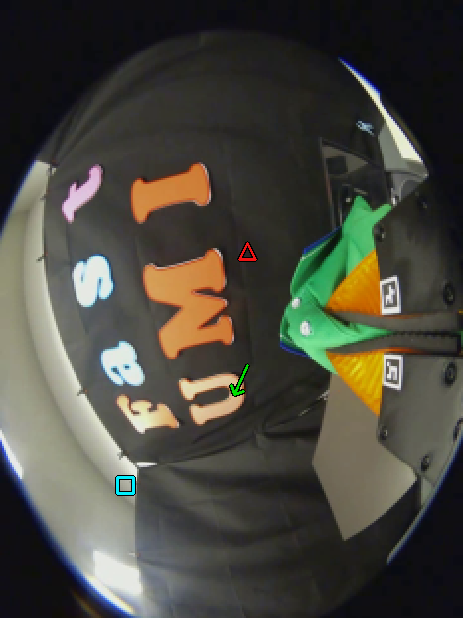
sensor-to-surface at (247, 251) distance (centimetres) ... 71.7
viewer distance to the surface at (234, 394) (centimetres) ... 98.4
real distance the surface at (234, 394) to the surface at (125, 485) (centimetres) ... 177.3
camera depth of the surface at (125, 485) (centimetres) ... 123.2
